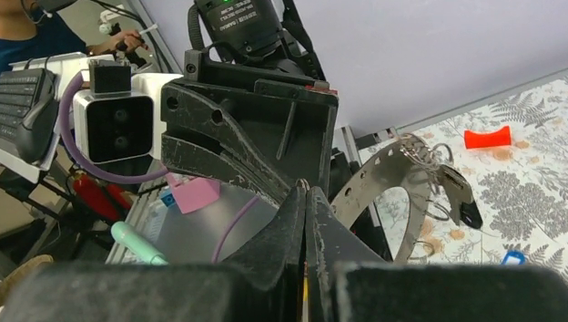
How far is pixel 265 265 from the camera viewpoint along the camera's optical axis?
78mm

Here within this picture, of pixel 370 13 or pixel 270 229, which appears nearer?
pixel 270 229

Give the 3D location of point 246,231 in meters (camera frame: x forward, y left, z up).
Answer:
(0.770, 0.071, -0.134)

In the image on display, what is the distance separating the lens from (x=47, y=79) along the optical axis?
2.067 ft

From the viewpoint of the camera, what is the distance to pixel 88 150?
242 millimetres

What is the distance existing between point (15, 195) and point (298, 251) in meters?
2.470

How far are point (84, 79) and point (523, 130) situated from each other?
69.3 cm

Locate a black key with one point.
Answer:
(470, 213)

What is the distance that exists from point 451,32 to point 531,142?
0.290 m

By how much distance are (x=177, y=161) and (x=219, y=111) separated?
0.046m

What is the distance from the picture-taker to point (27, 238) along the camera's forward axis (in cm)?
246.3

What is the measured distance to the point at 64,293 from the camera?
0.034 m

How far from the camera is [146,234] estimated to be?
2.956 feet

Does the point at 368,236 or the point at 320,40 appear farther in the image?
the point at 320,40

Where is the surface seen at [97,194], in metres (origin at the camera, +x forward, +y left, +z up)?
(2.408, 1.098, -0.198)

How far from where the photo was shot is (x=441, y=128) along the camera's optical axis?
0.769m

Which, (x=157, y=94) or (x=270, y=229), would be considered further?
(x=157, y=94)

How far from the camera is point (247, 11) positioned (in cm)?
28.5
